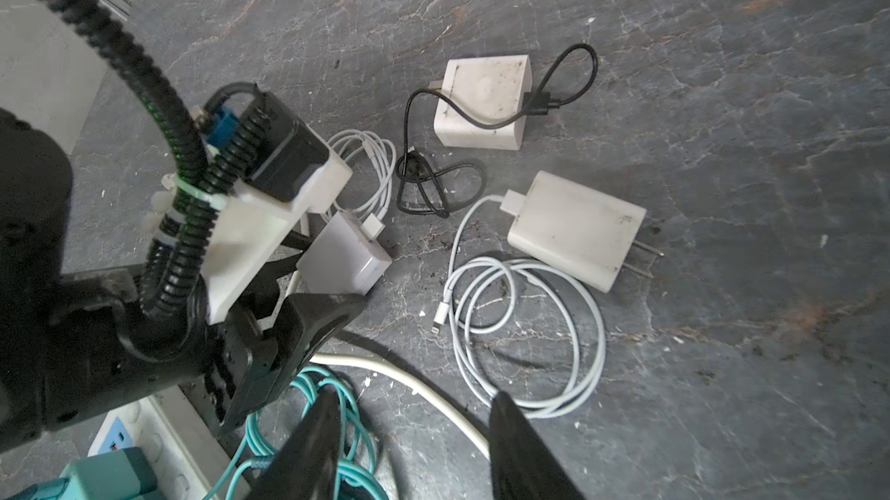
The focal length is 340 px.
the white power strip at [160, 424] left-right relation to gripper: left
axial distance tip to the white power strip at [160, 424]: 11 cm
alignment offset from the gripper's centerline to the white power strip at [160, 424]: left by 20 cm, down by 17 cm
